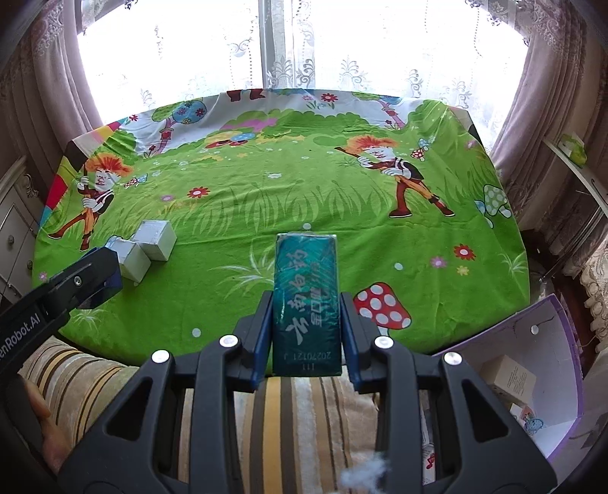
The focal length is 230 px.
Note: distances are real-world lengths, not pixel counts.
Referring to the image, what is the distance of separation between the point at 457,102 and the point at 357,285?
0.803 m

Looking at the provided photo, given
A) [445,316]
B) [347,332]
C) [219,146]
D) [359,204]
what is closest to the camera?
[347,332]

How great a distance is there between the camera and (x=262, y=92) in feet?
1.765

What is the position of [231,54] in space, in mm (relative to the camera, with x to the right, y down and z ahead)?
(-226, -539, 511)

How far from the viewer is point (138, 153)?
0.444 m

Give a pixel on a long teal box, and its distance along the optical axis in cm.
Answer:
(306,300), 10.0 cm

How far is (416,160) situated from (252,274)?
375mm

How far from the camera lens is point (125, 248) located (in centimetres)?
21.2

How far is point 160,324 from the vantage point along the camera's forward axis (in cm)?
20.0

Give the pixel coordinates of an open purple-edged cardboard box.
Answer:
(532,384)

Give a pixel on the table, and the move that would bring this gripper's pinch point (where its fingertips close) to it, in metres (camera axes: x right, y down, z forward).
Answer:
(289,190), offset (-0.028, -0.103, 0.208)

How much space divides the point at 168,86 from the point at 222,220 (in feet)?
1.913

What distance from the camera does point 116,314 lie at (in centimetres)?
19.9

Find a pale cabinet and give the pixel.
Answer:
(15, 232)

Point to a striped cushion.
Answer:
(304,418)

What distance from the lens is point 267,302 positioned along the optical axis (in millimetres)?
103

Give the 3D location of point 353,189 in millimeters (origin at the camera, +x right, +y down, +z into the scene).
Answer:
(69, -70, 342)

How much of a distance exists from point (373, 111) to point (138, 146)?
61.7 cm

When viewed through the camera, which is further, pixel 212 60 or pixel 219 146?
pixel 212 60

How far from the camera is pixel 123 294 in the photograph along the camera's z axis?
21.7 cm

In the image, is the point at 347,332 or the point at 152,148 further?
the point at 152,148

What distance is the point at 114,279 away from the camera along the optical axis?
10.7cm
